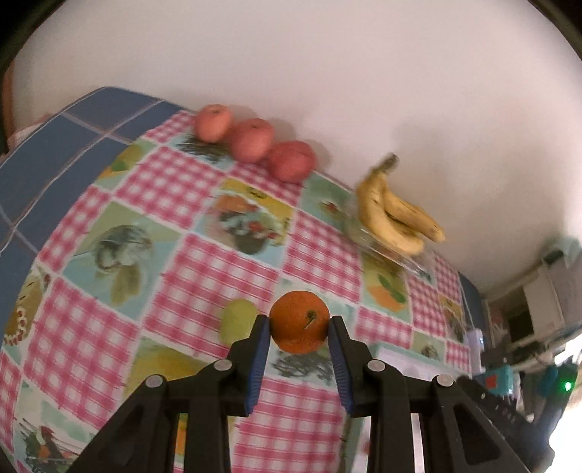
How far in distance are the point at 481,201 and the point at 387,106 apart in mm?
305

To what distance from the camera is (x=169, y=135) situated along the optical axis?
12.98 inches

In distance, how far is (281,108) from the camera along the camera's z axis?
383 mm

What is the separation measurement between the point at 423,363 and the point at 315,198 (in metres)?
0.336

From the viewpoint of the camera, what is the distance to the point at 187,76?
349 mm

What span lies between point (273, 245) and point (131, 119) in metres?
0.360

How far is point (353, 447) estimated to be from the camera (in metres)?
0.169

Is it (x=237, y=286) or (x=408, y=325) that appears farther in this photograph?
(x=408, y=325)

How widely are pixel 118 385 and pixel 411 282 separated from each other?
481 millimetres

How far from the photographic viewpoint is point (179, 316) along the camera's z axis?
203 mm

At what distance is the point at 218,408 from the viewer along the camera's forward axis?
51mm

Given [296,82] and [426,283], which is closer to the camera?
[296,82]

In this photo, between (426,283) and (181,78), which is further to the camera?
(426,283)

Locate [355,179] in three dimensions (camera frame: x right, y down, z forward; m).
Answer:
(0.132, -0.120, 0.455)

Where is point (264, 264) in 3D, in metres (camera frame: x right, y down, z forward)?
(-0.032, 0.034, 0.279)

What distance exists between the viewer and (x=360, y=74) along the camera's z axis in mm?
309

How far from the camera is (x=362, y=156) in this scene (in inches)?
16.42
